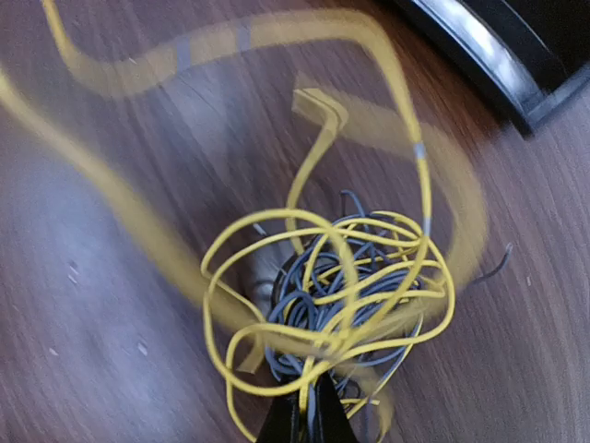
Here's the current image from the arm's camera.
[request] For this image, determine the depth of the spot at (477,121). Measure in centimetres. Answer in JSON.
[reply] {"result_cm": 16.7}
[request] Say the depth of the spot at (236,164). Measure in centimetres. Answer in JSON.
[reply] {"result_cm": 13.8}
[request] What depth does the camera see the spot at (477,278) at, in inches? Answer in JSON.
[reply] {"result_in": 5.8}
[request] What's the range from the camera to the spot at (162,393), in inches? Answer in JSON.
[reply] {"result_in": 4.5}
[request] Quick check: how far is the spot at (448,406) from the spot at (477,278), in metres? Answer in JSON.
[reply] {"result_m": 0.071}
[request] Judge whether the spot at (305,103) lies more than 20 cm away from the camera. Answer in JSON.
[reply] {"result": false}
